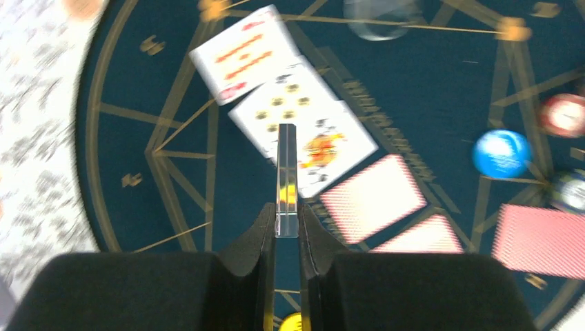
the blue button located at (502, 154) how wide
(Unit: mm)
about 61 millimetres
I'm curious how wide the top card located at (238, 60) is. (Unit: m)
about 0.064 metres
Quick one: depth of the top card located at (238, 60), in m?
about 0.299 metres
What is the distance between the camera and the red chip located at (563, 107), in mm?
about 285 millimetres
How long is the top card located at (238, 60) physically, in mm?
about 97 millimetres
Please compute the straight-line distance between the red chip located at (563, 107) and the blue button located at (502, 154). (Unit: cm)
about 6.9 centimetres
